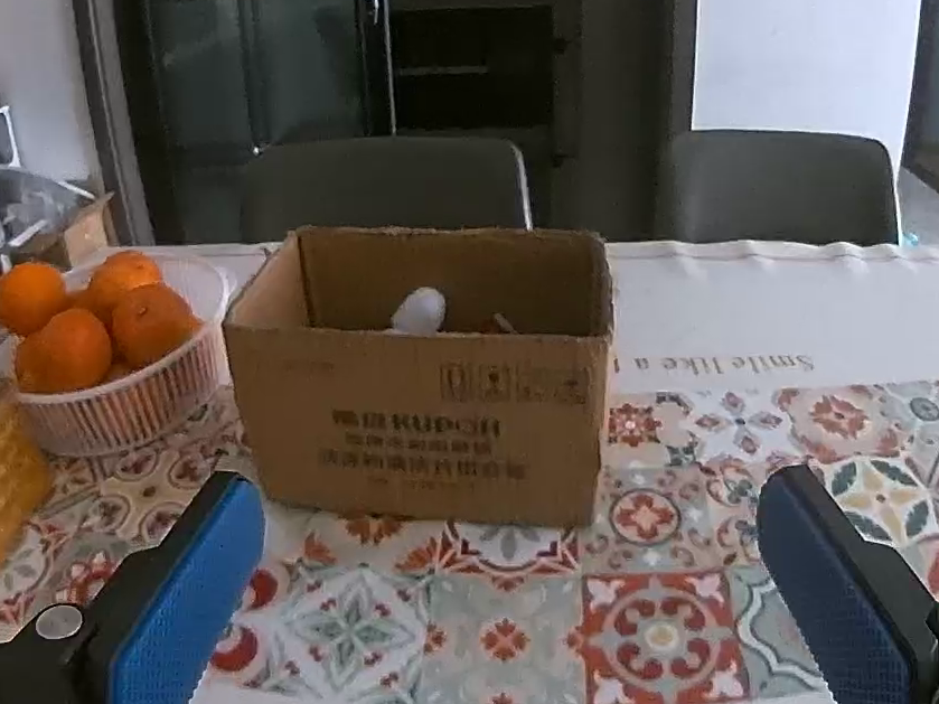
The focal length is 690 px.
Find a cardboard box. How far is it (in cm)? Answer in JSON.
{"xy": [469, 422], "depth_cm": 40.0}
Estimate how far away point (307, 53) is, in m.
1.64
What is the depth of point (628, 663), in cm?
34.8
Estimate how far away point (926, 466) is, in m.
0.47
